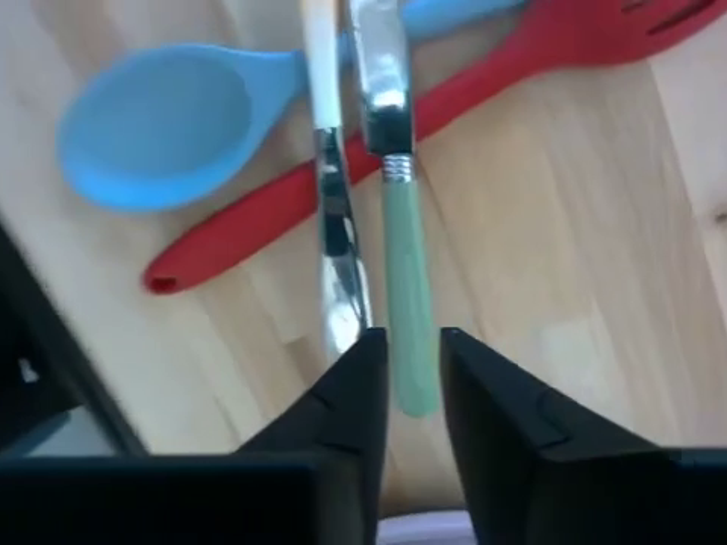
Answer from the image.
Estimate depth: the green-handled knife @ (x=394, y=229). Reply in plain English. The picture puts the green-handled knife @ (x=394, y=229) at a depth of 7.2 inches.
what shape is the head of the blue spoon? it's a rounded oval.
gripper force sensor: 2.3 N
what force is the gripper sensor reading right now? the gripper force sensor reads 2.3 N.
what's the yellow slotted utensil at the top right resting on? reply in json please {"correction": "the slotted utensil is red, not yellow", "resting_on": "a light wooden surface"}
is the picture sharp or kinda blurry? it's kinda blurry, with soft edges on most things.
